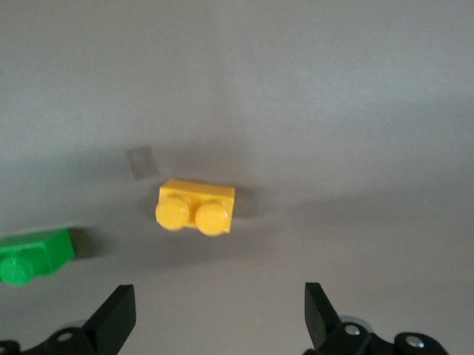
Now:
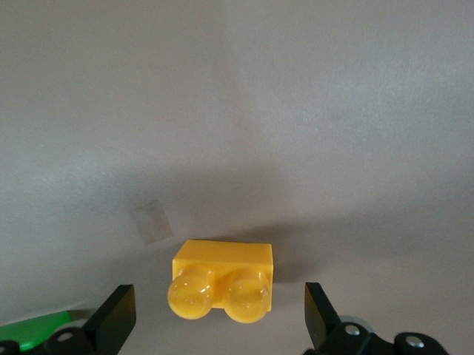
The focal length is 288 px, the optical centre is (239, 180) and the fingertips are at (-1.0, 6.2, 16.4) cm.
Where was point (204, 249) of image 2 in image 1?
[184, 184]
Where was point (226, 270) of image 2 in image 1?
[199, 199]
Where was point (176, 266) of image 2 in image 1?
[162, 193]
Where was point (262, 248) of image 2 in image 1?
[227, 189]
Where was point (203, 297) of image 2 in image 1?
[181, 215]
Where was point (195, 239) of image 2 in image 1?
[176, 178]
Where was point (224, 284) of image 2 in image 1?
[197, 208]
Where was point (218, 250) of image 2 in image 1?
[194, 186]
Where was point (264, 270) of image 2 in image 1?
[227, 201]
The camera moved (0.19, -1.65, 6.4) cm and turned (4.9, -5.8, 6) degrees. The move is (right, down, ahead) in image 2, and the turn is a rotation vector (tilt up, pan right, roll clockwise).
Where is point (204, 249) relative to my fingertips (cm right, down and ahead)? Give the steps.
In image 1: (184, 184)
Lens distortion: small
Without the rotation = (184, 184) rotated by (-4.9, 5.8, -6) degrees = (215, 213)
Parallax in y = 213 − 249 = -36 px
Pixels from centre = 213 − 180 = 33 px
Depth = (focal length × move down − pixels from centre × move ahead) / parallax = (288 × (-1.65) − 33 × 6.4) / (-36) = (-475.2 − 211.2) / (-36) = -686.4 / (-36) = 19.1 cm
Right of the camera = (x − centre x) × depth / focal length = (204 − 239) × 19.1 / 288 = -2.3 cm
Down from the camera = (y − centre y) × depth / focal length = (249 − 180) × 19.1 / 288 = 4.6 cm
From the fingertips = (right, down, depth) − fingertips = (-2.3, 4.6, 19.1) − (-1.0, 6.2, 16.4) = (-1.3, -1.6, 2.7) cm
Between the fingers? no
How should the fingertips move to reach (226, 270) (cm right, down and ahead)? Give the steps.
In image 1: (199, 199)
Lens distortion: small
Without the rotation = (199, 199) rotated by (-4.9, 5.8, -6) degrees = (232, 226)
Parallax in y = 226 − 270 = -44 px
Pixels from centre = 226 − 180 = 46 px
Depth = (focal length × move down − pixels from centre × move ahead) / parallax = (288 × (-1.65) − 46 × 6.4) / (-44) = (-475.2 − 294.4) / (-44) = -769.6 / (-44) = 17.5 cm
Right of the camera = (x − centre x) × depth / focal length = (226 − 239) × 17.5 / 288 = -0.8 cm
Down from the camera = (y − centre y) × depth / focal length = (270 − 180) × 17.5 / 288 = 5.5 cm
From the fingertips = (right, down, depth) − fingertips = (-0.8, 5.5, 17.5) − (-1.0, 6.2, 16.4) = (0.2, -0.7, 1.1) cm
Between the fingers? maybe
